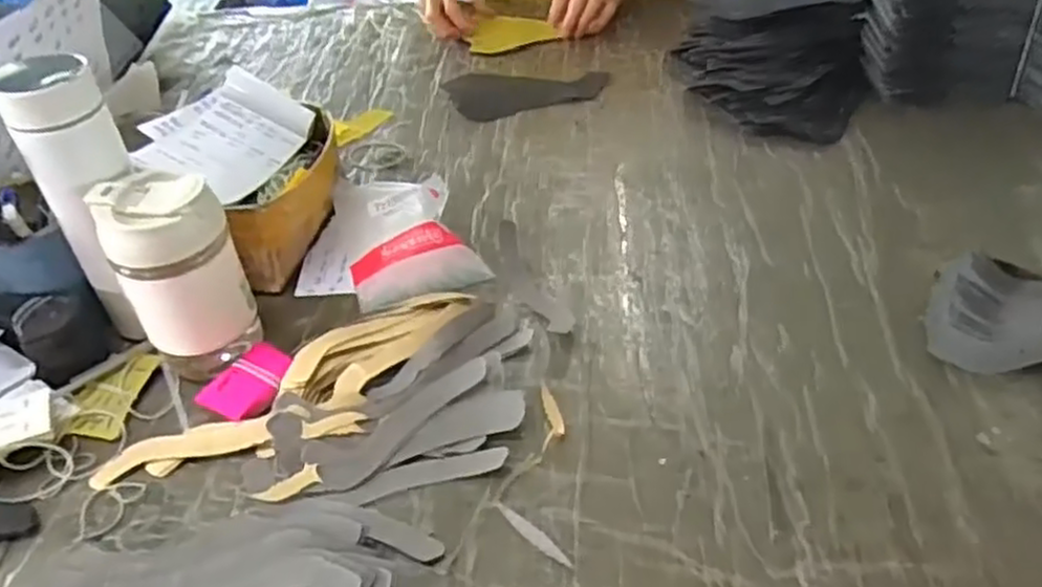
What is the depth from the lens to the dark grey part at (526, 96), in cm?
97.3
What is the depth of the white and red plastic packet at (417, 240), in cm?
72.7
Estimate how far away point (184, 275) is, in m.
0.549
